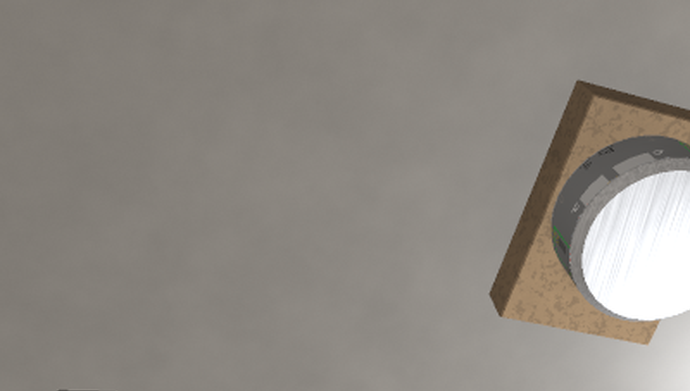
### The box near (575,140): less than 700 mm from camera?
Yes

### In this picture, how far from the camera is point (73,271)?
425 mm

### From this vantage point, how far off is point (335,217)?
429 mm

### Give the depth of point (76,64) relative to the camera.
380 mm

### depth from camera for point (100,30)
374 mm

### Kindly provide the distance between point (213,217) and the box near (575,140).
176 mm

